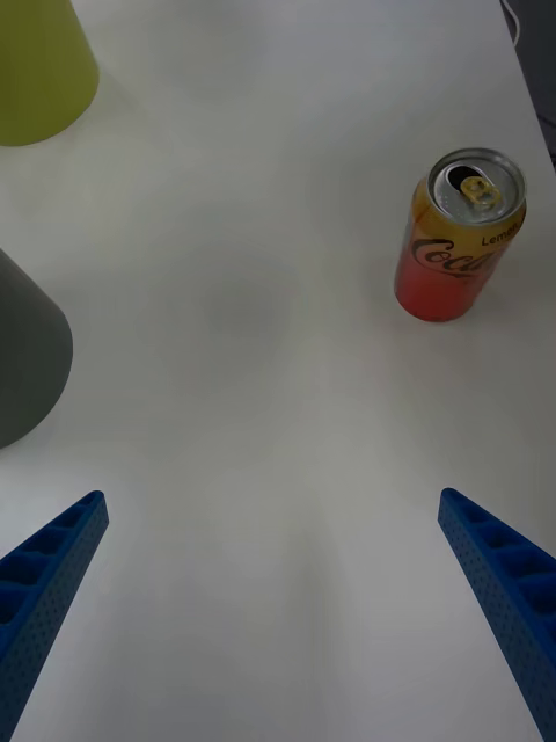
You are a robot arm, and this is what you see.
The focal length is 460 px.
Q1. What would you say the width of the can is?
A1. The can measures 64 mm across.

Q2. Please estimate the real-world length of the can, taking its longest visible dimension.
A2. Measured along its longest side, the can is about 128 mm.

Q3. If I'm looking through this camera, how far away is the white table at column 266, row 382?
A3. From where the picture was taken, the white table is about 366 mm away.

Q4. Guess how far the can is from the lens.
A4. The camera sees the can at a depth of 259 mm.

